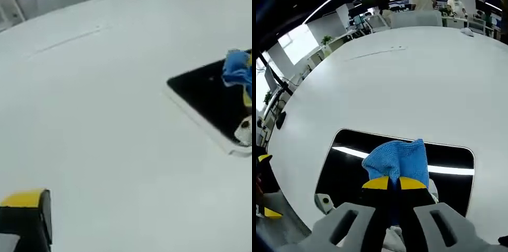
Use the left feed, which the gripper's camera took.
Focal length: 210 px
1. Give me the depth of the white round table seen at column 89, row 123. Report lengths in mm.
289 millimeters
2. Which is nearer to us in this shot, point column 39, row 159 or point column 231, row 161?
point column 231, row 161
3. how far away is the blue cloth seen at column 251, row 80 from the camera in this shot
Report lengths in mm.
239 millimeters
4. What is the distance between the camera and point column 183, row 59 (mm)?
366 millimeters
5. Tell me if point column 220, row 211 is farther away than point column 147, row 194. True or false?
false
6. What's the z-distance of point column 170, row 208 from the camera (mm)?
181 millimeters
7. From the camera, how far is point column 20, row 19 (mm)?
1685 millimeters
